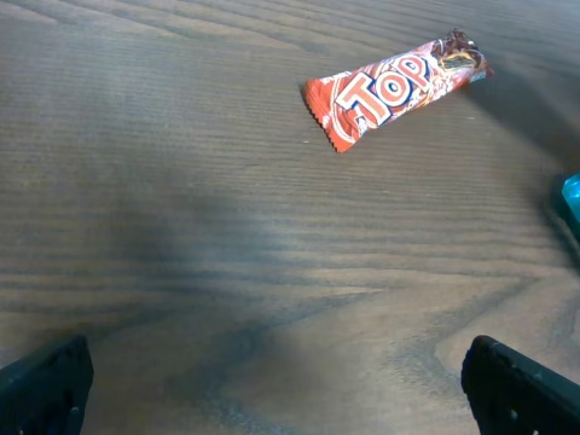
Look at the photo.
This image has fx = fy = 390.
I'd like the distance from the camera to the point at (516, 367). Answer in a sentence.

That's 0.077 metres.

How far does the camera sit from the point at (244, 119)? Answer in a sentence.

It's about 0.241 metres away.

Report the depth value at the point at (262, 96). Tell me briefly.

Roughly 0.254 metres from the viewpoint.

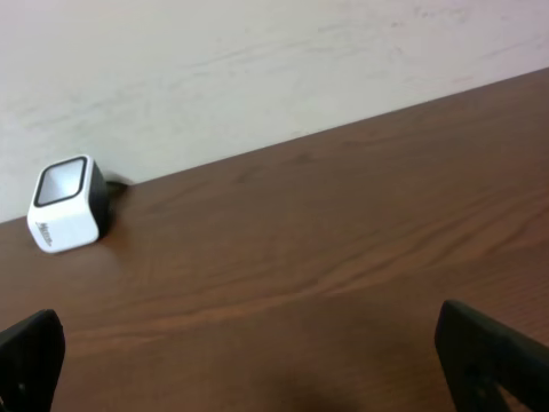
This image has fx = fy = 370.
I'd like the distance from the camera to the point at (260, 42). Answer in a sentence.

That's 0.523 metres.

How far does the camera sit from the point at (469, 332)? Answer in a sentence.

It's about 0.085 metres away.

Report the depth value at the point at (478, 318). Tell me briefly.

Roughly 0.083 metres from the viewpoint.

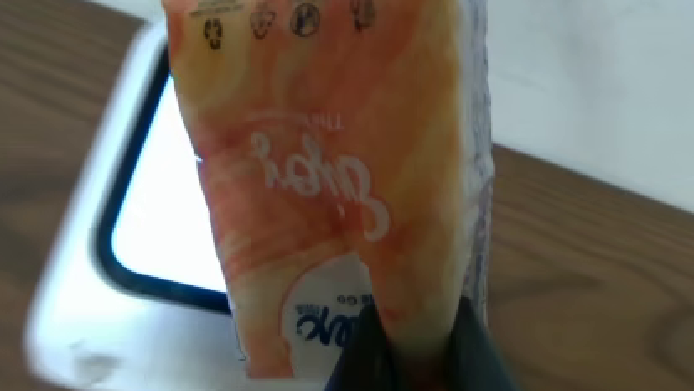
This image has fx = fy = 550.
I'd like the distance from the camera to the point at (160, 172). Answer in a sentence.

That's 0.168 metres.

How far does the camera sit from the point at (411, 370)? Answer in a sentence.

It's about 0.086 metres away.

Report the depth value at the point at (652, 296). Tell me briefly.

Roughly 0.308 metres from the viewpoint.

